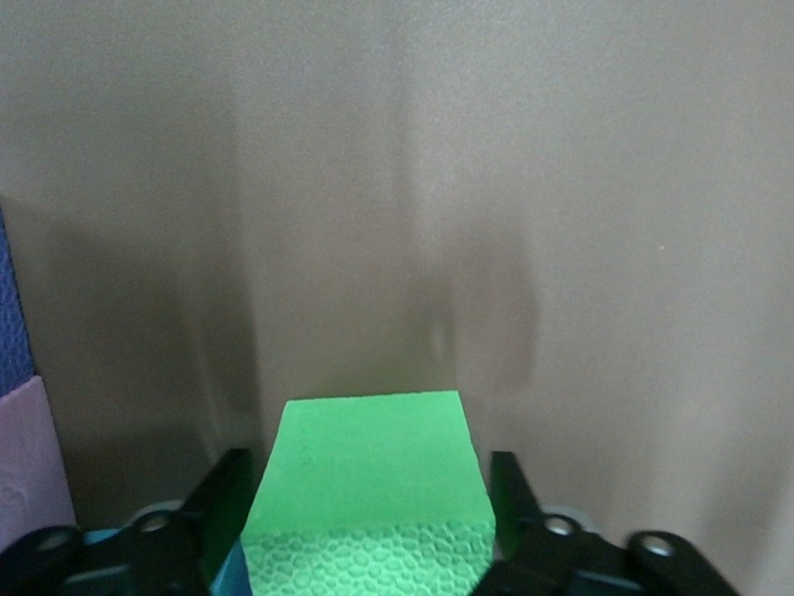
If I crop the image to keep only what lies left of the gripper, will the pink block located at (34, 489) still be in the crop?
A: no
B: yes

B

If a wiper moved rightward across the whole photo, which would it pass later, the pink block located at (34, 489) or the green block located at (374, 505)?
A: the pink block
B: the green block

B

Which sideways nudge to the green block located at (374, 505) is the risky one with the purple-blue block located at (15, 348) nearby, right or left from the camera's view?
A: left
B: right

A

